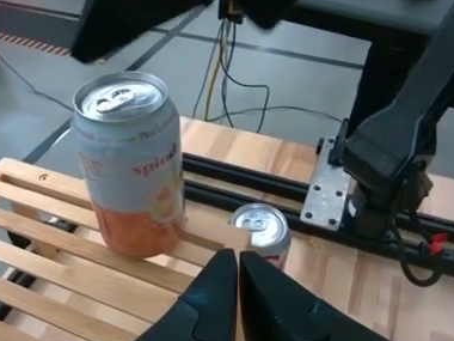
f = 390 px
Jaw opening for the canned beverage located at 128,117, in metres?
0.058 m.
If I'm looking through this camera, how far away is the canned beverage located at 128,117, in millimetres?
211 mm.
